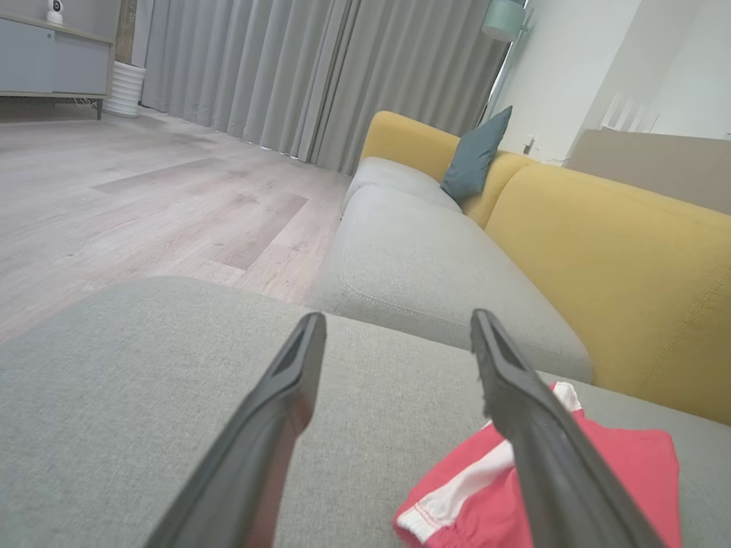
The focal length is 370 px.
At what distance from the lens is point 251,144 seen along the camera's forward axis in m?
3.584

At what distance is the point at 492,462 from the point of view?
245mm

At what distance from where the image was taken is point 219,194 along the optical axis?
196.5 cm

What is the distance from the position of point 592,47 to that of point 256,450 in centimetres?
240.6

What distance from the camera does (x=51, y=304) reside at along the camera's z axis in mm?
906

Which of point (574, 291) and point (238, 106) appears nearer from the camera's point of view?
point (574, 291)

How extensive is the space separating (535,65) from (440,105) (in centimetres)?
106.6

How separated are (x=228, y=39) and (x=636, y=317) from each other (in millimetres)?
3805

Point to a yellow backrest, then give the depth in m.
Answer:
(640, 281), 0.704 m

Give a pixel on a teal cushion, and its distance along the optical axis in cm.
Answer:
(477, 151), 184.5 cm

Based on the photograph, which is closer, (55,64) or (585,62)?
(585,62)

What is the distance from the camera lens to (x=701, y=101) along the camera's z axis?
1.358 meters

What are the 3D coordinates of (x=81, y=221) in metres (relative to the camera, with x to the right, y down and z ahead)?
(-0.929, -0.171, 1.277)

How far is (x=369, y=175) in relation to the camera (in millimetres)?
1865

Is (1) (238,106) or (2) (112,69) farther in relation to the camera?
(1) (238,106)

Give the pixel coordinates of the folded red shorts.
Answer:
(645, 472)

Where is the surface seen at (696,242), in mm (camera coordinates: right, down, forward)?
(606, -60, 624)

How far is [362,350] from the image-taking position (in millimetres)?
417

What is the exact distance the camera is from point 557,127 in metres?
1.925

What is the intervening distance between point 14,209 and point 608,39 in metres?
2.466
